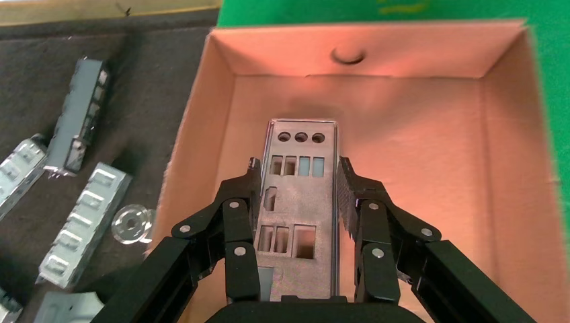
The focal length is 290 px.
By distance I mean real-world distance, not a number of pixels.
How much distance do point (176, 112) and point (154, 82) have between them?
48mm

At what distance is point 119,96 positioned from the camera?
30.9cm

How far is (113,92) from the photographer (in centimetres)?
31.2

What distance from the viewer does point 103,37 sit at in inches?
13.31

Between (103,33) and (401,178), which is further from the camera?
(103,33)

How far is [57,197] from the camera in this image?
283mm

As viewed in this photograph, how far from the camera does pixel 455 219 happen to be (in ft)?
0.693

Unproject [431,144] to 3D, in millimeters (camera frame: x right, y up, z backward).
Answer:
(115, 16, -230)

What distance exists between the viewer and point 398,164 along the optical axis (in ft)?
0.754

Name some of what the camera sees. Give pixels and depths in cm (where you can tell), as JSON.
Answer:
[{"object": "plate", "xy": [300, 209]}, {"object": "box", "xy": [417, 175], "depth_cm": 22.5}]

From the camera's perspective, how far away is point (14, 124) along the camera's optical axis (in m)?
0.321

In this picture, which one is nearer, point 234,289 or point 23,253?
point 234,289

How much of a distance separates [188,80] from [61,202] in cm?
17.1

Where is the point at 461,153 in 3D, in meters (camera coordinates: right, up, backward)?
(0.136, 0.009, -0.224)

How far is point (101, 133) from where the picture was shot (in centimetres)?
29.8

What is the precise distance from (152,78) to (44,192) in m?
0.156

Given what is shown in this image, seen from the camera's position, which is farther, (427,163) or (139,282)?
(427,163)

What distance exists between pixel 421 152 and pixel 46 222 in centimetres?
34.5
